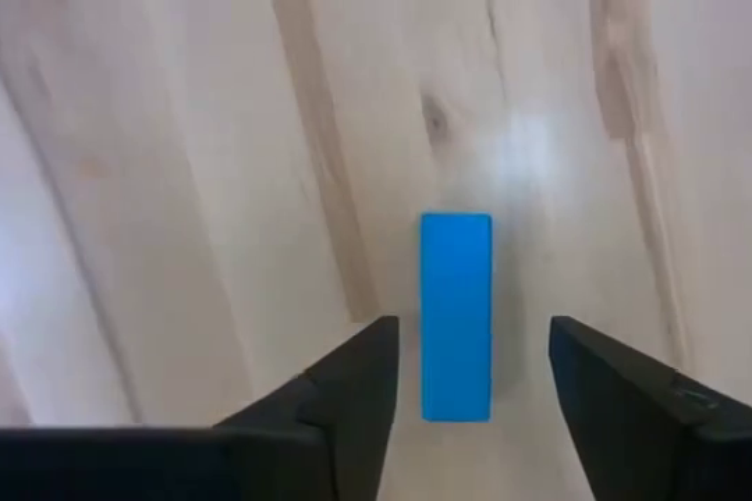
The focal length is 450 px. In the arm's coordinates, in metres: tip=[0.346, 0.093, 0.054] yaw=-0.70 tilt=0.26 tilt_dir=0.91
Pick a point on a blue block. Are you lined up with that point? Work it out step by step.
Blue block: at (454, 234)
Going straight down, the gripper lands at: (467, 300)
Error right in the picture: about -0.004 m
Error up in the picture: about 0.022 m
Picture right, in the arm's axes = (cos(yaw), sin(yaw)) = (cos(-0.70), sin(-0.70)) = (0.765, -0.644)
Picture up, in the arm's axes = (-sin(yaw), cos(yaw)) = (0.644, 0.765)
Move = error right * picture right + error up * picture up = -0.004 * (0.765, -0.644) + 0.022 * (0.644, 0.765) = (0.011, 0.019) m
New position = tip + move = (0.346, 0.093) + (0.011, 0.019) = (0.357, 0.112) m
Length of the move = sqrt(0.011^2 + 0.019^2) = 0.022 m
Lined up (within 0.02 m)? 0.022 >= 0.02, so no
